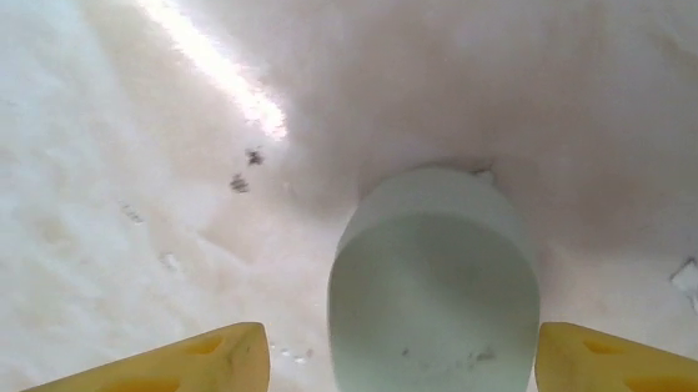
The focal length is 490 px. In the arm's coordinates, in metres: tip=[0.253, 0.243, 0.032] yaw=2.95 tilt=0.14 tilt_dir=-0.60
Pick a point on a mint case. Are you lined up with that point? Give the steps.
Mint case: pixel (433, 314)
Going straight down, the gripper lands at: (403, 346)
Error right in the picture: about 0.006 m
Error up in the picture: about 0.009 m
Picture right, in the arm's axes = (cos(yaw), sin(yaw)) = (cos(2.95), sin(2.95)) = (-0.982, 0.190)
Picture up, in the arm's axes = (-sin(yaw), cos(yaw)) = (-0.190, -0.982)
Move = error right * picture right + error up * picture up = 0.006 * (-0.982, 0.190) + 0.009 * (-0.190, -0.982) = (-0.008, -0.008) m
Goal = tip + move = (0.253, 0.243) + (-0.008, -0.008) = (0.245, 0.235) m
Distance to move = sqrt((-0.008)^2 + (-0.008)^2) = 0.011 m
Lined up (within 0.02 m)? 0.011 < 0.02, so yes
